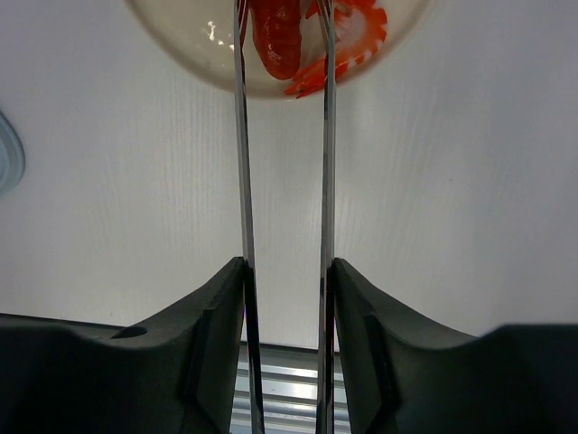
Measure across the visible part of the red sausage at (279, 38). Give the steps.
True size ≈ 2.8 cm
Endpoints: (254, 40), (301, 38)
Size in pixels = √((301 - 254)² + (40 - 38)²) = 47 px
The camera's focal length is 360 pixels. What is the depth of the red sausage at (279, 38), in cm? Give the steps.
Depth = focal length · true size / size in pixels = 360 · 2.8 / 47 = 21.4 cm
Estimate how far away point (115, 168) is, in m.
0.270
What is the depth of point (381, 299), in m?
0.098
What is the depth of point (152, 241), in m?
0.293
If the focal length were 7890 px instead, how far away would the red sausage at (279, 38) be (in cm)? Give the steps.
Depth = focal length · true size / size in pixels = 7890 · 2.8 / 47 = 470.0 cm
